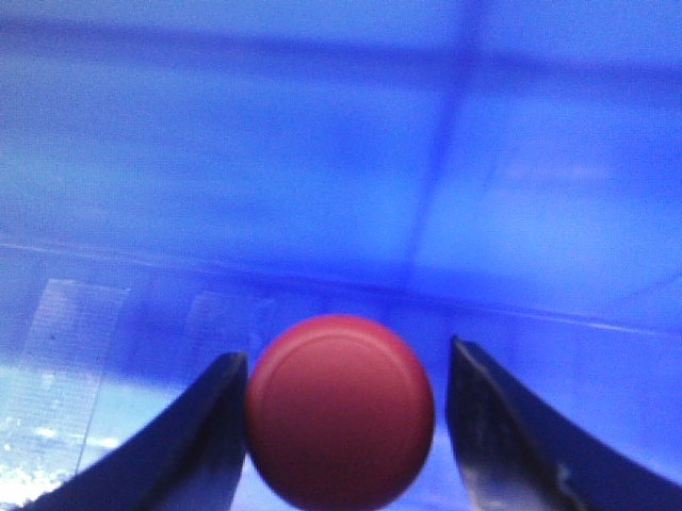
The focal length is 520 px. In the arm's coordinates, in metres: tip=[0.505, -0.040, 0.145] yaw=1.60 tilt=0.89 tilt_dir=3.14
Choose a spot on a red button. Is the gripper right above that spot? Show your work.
Red button: at (339, 409)
Spot straight below the gripper: (351, 387)
Error right in the image ≈ -0.002 m
Error up in the image ≈ -0.007 m
Image right, in the arm's axes = (cos(yaw), sin(yaw)) = (cos(1.60), sin(1.60)) = (-0.029, 1.000)
Image up, in the arm's axes = (-sin(yaw), cos(yaw)) = (-1.000, -0.029)
Move = error right × image right + error up × image up = -0.002 × (-0.029, 1.000) + (-0.007) × (-1.000, -0.029) = (0.007, -0.002) m
Target = tip + move = (0.505, -0.040) + (0.007, -0.002) = (0.512, -0.042) m
Length of the move = √(0.007² + (-0.002)²) = 0.007 m
Lined up (within 0.02 m)? 0.007 < 0.02, so yes
